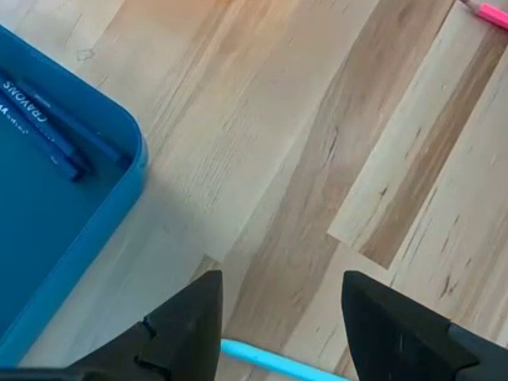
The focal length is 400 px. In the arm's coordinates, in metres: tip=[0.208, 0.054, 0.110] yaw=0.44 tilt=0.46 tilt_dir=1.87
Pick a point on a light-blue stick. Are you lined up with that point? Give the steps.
Light-blue stick: at (290, 368)
Where the gripper would land: (256, 278)
Error right in the image: about 0.019 m
Error up in the image: about -0.052 m
Image right, in the arm's axes = (cos(yaw), sin(yaw)) = (cos(0.44), sin(0.44)) = (0.905, 0.426)
Image up, in the arm's axes = (-sin(yaw), cos(yaw)) = (-0.426, 0.905)
Move = error right * image right + error up * image up = 0.019 * (0.905, 0.426) + (-0.052) * (-0.426, 0.905) = (0.039, -0.039) m
Goal = tip + move = (0.208, 0.054) + (0.039, -0.039) = (0.247, 0.015) m
Length of the move = sqrt(0.039^2 + (-0.039)^2) = 0.055 m
Lined up (within 0.02 m)? 0.055 >= 0.02, so no
